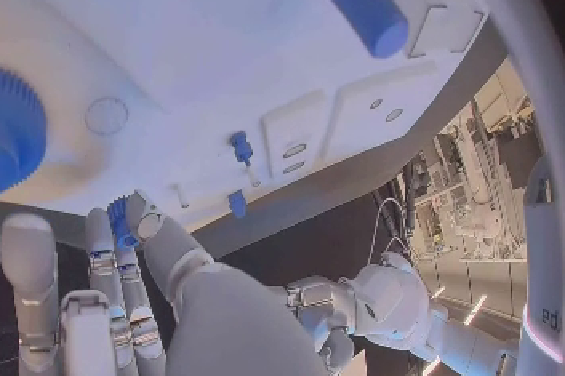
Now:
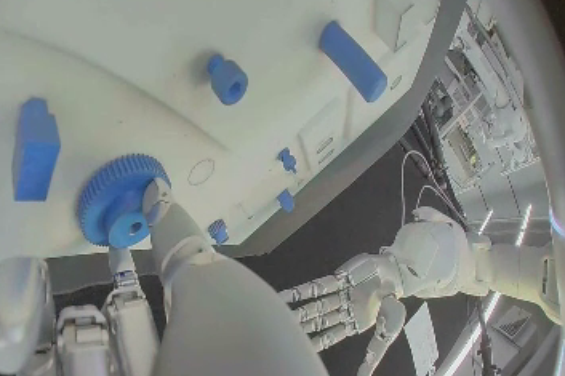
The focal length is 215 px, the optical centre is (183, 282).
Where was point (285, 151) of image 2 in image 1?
[241, 135]
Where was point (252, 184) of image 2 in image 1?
[191, 165]
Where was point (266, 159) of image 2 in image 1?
[214, 138]
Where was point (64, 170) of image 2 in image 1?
out of view
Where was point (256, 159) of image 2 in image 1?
[197, 129]
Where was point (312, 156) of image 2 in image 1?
[277, 159]
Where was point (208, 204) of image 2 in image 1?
[124, 169]
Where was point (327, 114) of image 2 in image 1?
[304, 107]
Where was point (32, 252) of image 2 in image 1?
out of view
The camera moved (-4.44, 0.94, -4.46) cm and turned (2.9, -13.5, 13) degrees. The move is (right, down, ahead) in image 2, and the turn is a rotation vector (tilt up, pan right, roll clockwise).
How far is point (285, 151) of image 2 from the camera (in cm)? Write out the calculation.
In image 1: (241, 135)
Lens distortion: too large to triangulate
Depth by eye ≈ 18.6 cm
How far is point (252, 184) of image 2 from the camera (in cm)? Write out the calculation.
In image 1: (191, 165)
Lens distortion: too large to triangulate
Depth by eye ≈ 22.0 cm
